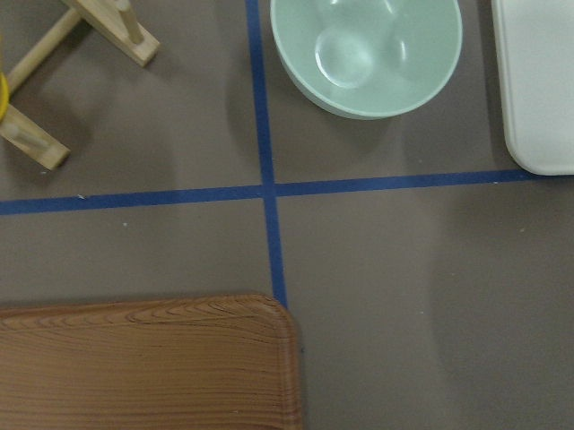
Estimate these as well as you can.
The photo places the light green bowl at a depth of 32.1 cm.
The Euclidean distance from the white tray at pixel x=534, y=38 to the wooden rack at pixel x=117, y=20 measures 33.7 cm.
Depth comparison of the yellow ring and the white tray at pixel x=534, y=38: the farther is the white tray.
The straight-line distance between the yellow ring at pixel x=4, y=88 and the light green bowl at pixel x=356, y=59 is 24.3 cm.
